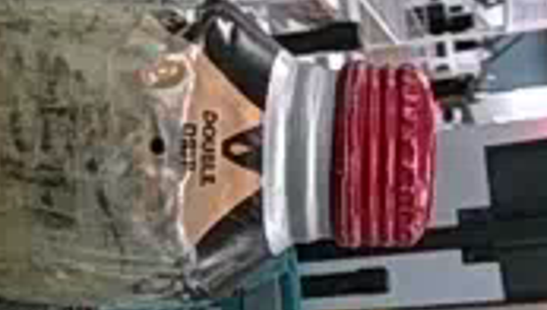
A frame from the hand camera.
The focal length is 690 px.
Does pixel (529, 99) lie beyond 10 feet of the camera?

yes

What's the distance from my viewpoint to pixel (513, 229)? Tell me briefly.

Depth: 4.4 feet.

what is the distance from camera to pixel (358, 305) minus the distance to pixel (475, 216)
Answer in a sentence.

It's 2.9 feet deeper.

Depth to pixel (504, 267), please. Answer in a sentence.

It's about 4.6 feet away.

